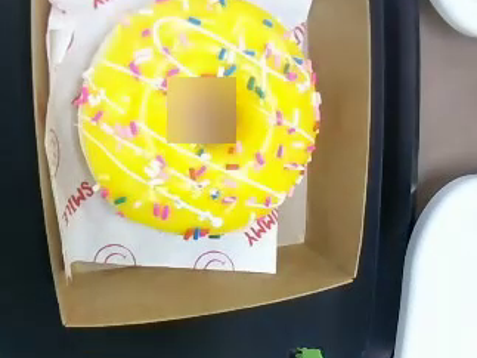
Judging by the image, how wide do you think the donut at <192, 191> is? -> roughly 9.1 cm
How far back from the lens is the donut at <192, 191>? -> Depth: 19.2 cm.
